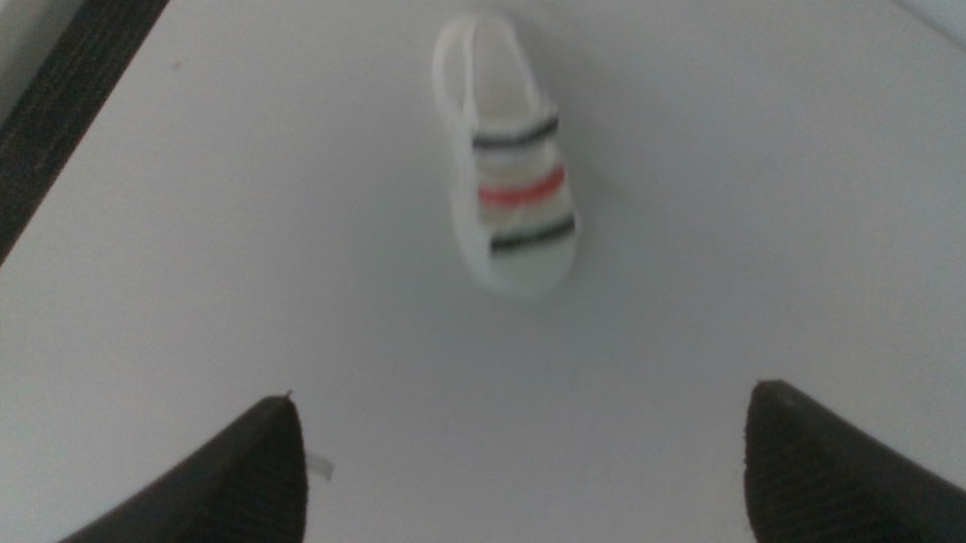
Of the shoe and the dark strip, how many sit further left in the photo than the dark strip: none or one? none
To make space for a caption beside the shoe, away from the dark strip, should the image be padded on the left or right edge? right
